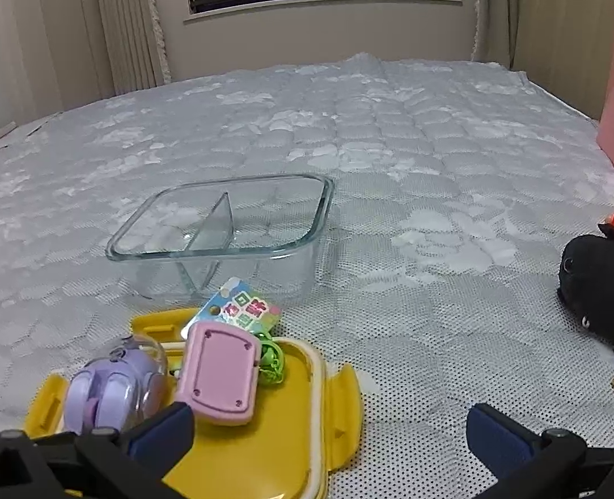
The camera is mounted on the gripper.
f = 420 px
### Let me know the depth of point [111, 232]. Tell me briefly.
48.1cm.

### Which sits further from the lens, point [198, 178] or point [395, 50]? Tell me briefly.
It's point [395, 50].

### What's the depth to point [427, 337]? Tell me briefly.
That's 28.7cm.

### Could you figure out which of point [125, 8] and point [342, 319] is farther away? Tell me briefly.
Point [125, 8].

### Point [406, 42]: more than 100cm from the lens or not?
yes

